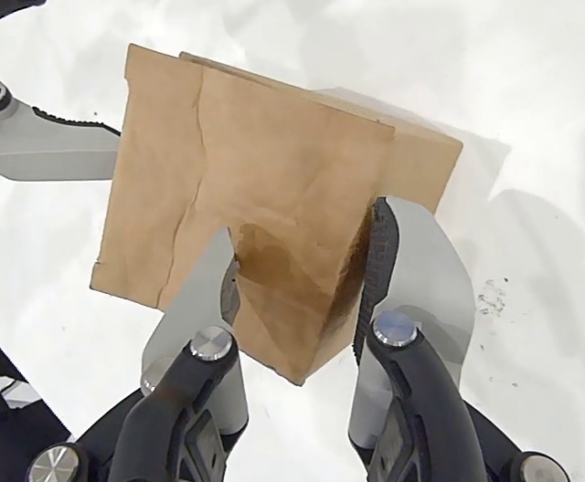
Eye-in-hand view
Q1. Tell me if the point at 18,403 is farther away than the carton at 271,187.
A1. yes

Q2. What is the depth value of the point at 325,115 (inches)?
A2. From the lens, the point at 325,115 is about 4.2 in away.

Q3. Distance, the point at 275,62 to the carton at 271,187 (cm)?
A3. The vector from the point at 275,62 to the carton at 271,187 has a length of 12.1 cm.

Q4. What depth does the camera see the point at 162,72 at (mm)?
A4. Looking through the camera, the point at 162,72 is about 123 mm away.

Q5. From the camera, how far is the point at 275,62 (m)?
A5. The point at 275,62 is at a depth of 0.214 m.

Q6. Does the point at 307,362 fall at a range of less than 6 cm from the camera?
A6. no

